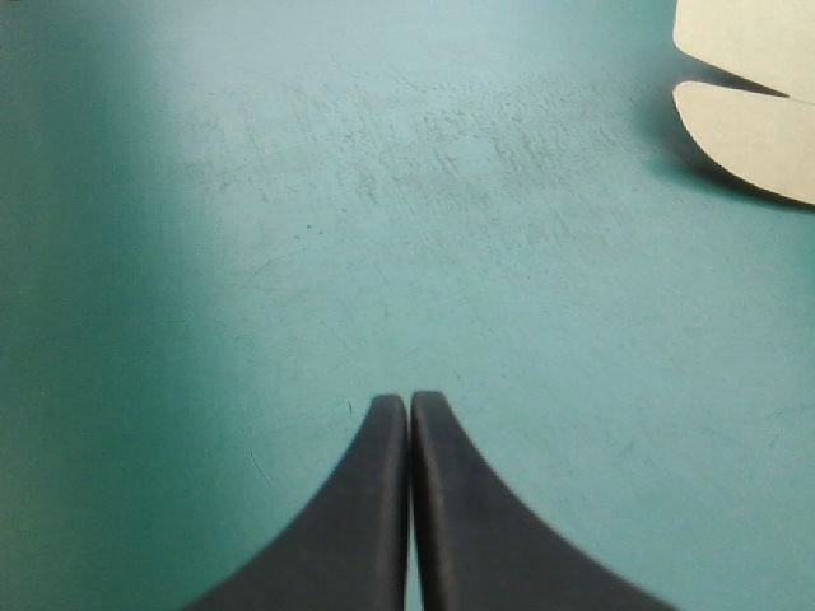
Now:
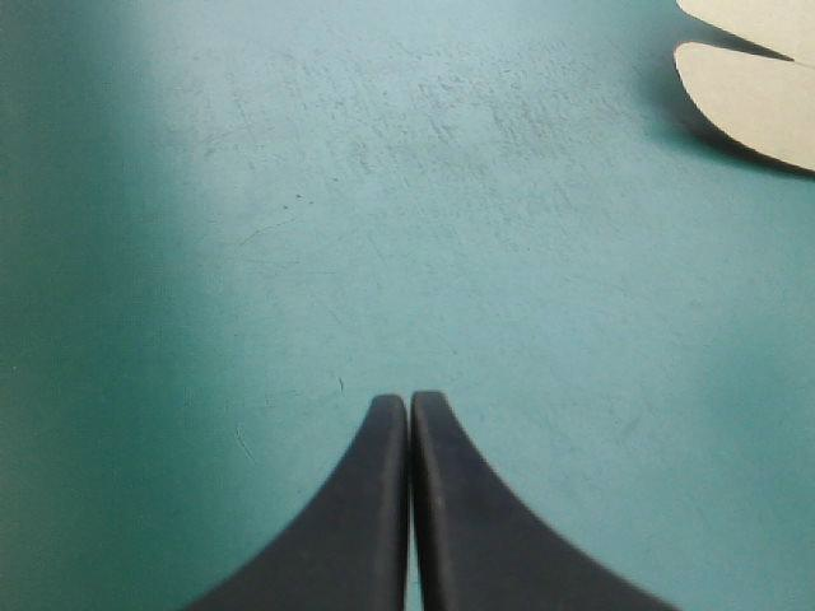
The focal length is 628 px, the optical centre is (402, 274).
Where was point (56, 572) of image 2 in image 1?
[82, 587]
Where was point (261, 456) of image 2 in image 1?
[274, 477]
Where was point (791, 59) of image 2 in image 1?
[787, 95]
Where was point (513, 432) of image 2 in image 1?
[514, 454]
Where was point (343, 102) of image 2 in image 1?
[351, 135]
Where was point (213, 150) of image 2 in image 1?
[227, 183]
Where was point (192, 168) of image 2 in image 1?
[208, 200]
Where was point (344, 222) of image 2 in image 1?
[352, 251]
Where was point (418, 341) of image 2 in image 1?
[423, 366]
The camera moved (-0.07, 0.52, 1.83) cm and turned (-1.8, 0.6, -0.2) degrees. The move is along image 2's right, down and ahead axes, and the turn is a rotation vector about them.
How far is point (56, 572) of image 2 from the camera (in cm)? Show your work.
Match in image 1: (82, 587)
Lens distortion: small
Without the rotation = (82, 587) rotated by (1.8, -0.6, 0.2) degrees = (77, 563)
Shift in x = 77 - 56 = 21 px
Pixels from centre = 77 - 402 = -325 px
Depth = (focal length * move right - pixels from centre * move ahead) / shift = (628 * (-0.07) - (-325) * 1.83) / 21 = (-43.96 - (-594.75)) / 21 = 550.79 / 21 = 26.2 cm
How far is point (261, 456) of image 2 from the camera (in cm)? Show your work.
Match in image 1: (274, 477)
Lens distortion: small
Without the rotation = (274, 477) rotated by (1.8, -0.6, 0.2) degrees = (268, 455)
Shift in x = 268 - 261 = 7 px, too small to triangulate
Depth ~ 29.4 cm
